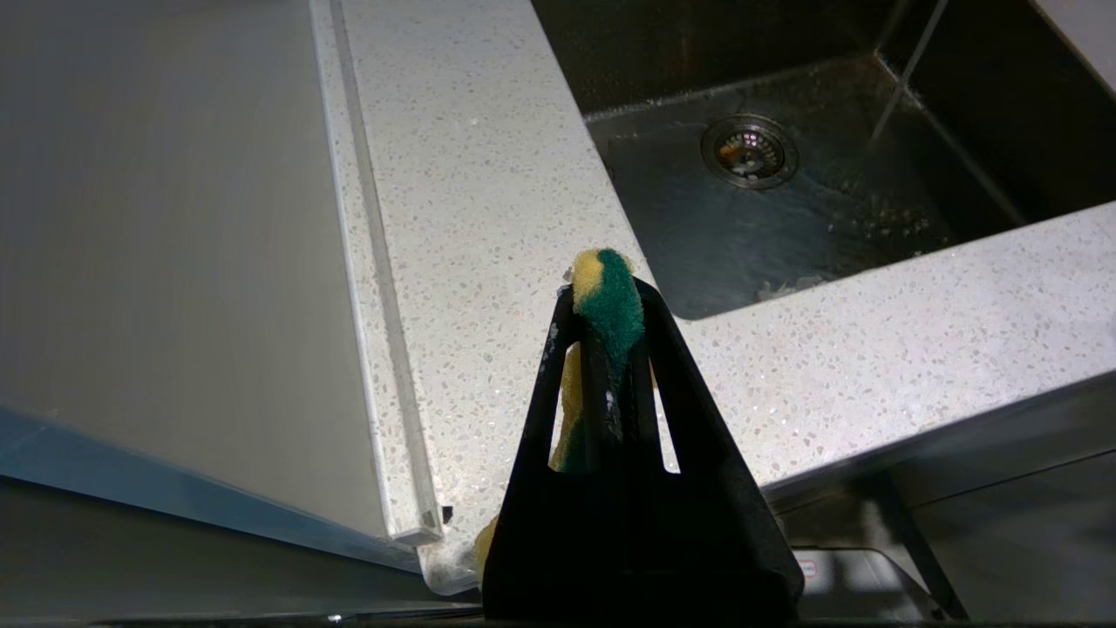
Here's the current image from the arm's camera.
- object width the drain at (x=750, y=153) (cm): 11.8
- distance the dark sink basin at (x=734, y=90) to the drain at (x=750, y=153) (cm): 10.0
